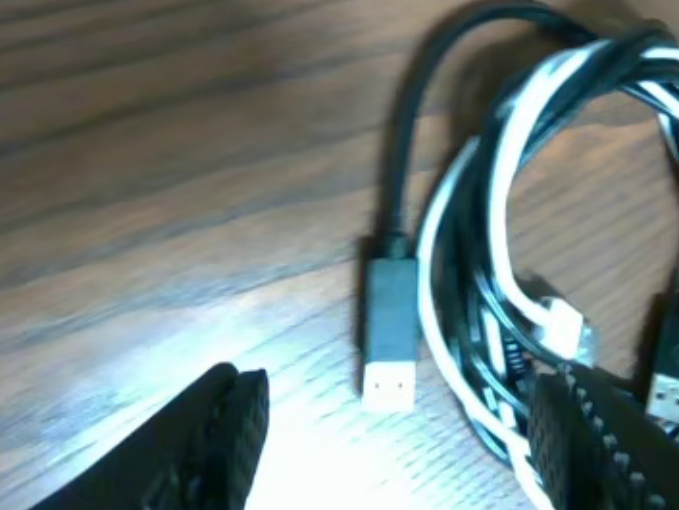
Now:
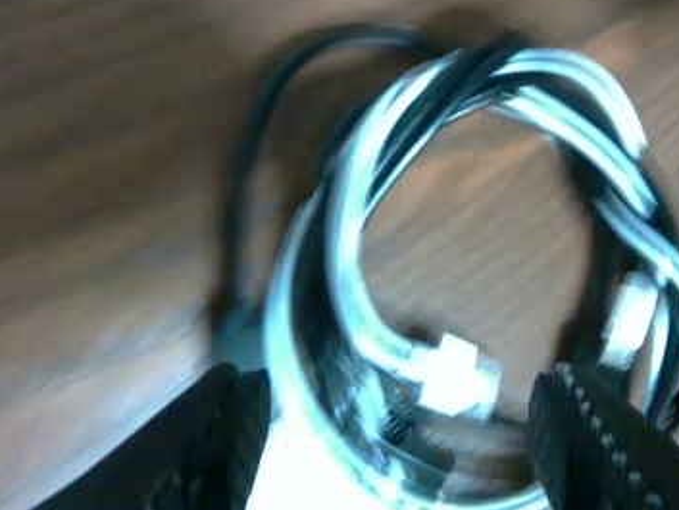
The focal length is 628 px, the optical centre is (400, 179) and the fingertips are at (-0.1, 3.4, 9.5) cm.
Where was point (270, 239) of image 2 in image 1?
[426, 182]
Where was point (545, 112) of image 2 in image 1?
[671, 100]
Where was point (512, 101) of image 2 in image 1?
[646, 84]
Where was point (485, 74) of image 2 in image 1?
[634, 56]
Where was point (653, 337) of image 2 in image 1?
out of view
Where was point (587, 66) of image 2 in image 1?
out of view
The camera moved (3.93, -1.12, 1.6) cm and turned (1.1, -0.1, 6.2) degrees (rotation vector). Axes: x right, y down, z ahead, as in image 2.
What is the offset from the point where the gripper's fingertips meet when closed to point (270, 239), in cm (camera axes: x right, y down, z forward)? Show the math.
Same point in image 1: (426, 182)
Lens distortion: small
Corrected for the turn = (426, 182) rotated by (-1.1, 0.1, -6.2) degrees = (428, 191)
Parallax in x = 428 - 270 = 158 px
Pixels from centre = 428 - 400 = 28 px
Depth = (focal length · move right - pixels from centre · move ahead) / parallax = (628 · 3.93 - 28 · 1.6) / 158 = (2468.04 - 44.8) / 158 = 2423.24 / 158 = 15.3 cm
Right of the camera = (x - centre x) · depth / focal length = (270 - 400) · 15.3 / 628 = -3.2 cm
Down from the camera = (y - centre y) · depth / focal length = (239 - 179) · 15.3 / 628 = 1.5 cm
From the fingertips = (right, down, depth) - fingertips = (-3.2, 1.5, 15.3) - (-0.1, 3.4, 9.5) = (-3.1, -1.9, 5.8) cm
Would closing now pinch that exact spot? no
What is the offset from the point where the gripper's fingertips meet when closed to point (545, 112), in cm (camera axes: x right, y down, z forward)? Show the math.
Same point in image 1: (671, 100)
Lens distortion: small
Corrected for the turn = (671, 100) rotated by (-1.1, 0.1, -6.2) degrees = (662, 83)
Parallax in x = 662 - 545 = 117 px
Pixels from centre = 662 - 400 = 262 px
Depth = (focal length · move right - pixels from centre · move ahead) / parallax = (628 · 3.93 - 262 · 1.6) / 117 = (2468.04 - 419.2) / 117 = 2048.84 / 117 = 17.5 cm
Right of the camera = (x - centre x) · depth / focal length = (545 - 400) · 17.5 / 628 = 4.0 cm
Down from the camera = (y - centre y) · depth / focal length = (112 - 179) · 17.5 / 628 = -1.9 cm
From the fingertips = (right, down, depth) - fingertips = (4.0, -1.9, 17.5) - (-0.1, 3.4, 9.5) = (4.1, -5.3, 8.0) cm
Would closing now pinch that exact spot? no
